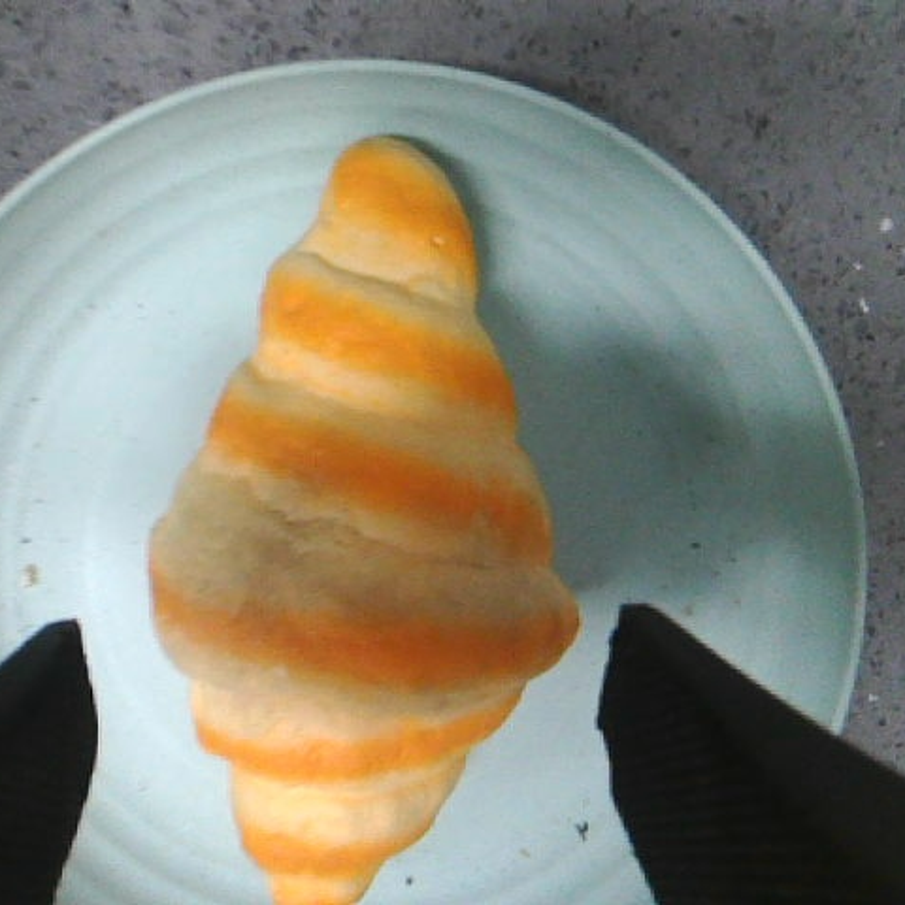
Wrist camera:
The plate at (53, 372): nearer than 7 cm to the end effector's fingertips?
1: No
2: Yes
1: No

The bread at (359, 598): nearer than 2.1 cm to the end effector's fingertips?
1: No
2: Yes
1: No

